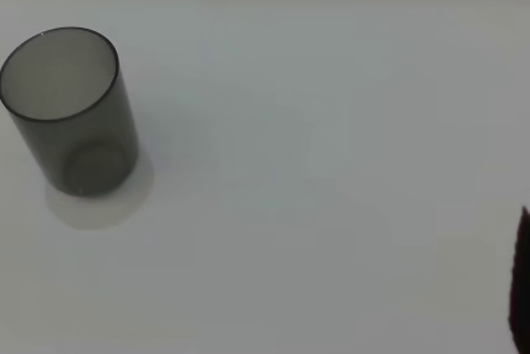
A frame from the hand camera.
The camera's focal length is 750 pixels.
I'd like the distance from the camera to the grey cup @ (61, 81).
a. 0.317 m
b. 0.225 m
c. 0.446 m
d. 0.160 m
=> c. 0.446 m
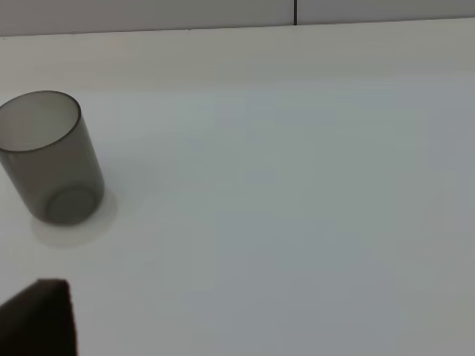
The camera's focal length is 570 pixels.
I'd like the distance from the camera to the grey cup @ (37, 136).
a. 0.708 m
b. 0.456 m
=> b. 0.456 m
